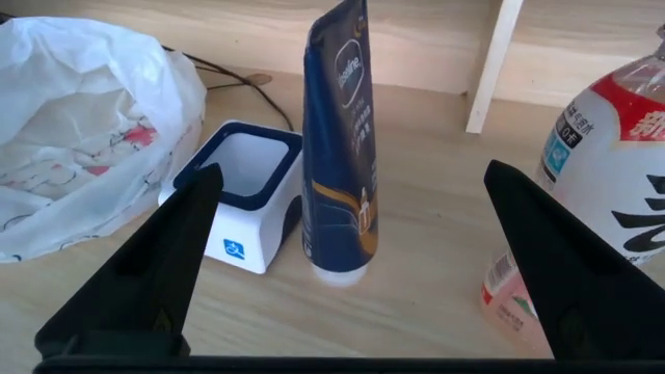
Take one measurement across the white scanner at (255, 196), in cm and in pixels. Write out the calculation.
Actual size ≈ 10.5 cm
Endpoints: (193, 156), (296, 223)
Size in pixels = √((296 - 193)² + (223 - 156)²) = 123 px
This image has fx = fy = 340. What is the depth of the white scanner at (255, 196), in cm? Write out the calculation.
Depth = focal length × actual size / size in pixels = 340 × 10.5 / 123 = 29.0 cm
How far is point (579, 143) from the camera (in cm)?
14.5
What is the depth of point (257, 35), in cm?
54.9
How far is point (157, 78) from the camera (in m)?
0.426
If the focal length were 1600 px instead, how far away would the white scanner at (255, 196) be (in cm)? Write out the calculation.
Depth = focal length × actual size / size in pixels = 1600 × 10.5 / 123 = 136.6 cm
